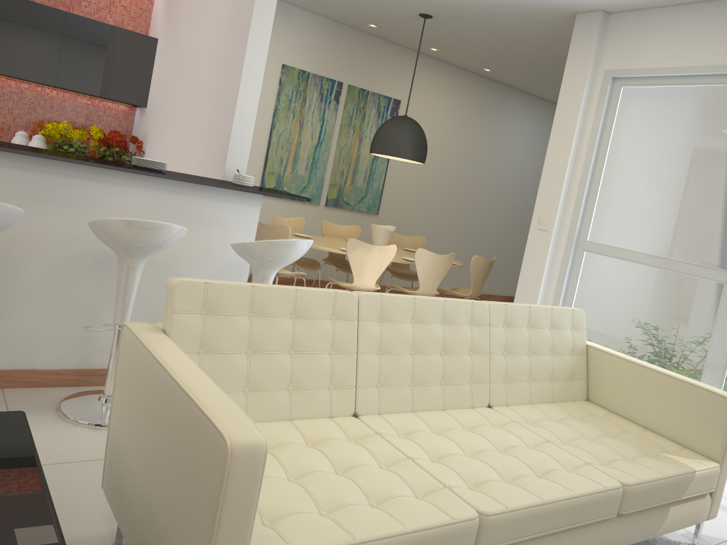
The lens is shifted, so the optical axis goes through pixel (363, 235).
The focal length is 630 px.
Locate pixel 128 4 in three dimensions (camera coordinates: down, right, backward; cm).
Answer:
(-224, -227, -609)

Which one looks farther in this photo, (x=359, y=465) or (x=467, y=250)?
(x=467, y=250)

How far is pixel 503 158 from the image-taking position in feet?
30.6

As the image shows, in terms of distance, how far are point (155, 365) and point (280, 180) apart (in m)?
5.55

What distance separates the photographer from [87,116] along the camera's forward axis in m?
6.05

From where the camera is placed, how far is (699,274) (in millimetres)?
4516

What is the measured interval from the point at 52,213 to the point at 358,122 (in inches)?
197

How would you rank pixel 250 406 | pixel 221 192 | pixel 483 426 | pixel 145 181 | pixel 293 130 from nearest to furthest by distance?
pixel 250 406 → pixel 483 426 → pixel 145 181 → pixel 221 192 → pixel 293 130

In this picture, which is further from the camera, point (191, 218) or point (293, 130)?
point (293, 130)

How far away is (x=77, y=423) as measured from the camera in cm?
295

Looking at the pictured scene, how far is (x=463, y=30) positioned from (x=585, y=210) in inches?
100.0

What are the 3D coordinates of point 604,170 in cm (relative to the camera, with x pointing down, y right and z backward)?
(-54, 201, -525)

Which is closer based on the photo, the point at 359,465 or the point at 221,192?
the point at 359,465

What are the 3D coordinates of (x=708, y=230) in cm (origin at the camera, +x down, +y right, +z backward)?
(-3, 248, -451)

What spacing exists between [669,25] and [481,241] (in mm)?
4876

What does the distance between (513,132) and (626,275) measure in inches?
187

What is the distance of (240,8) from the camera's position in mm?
4416

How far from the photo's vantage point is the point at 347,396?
251 centimetres

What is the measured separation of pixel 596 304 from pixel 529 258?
27.6 inches

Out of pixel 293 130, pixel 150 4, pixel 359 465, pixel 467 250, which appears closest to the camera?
pixel 359 465

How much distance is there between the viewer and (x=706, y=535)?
122 inches

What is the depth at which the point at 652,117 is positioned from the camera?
4956 mm

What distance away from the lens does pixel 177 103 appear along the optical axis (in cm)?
530
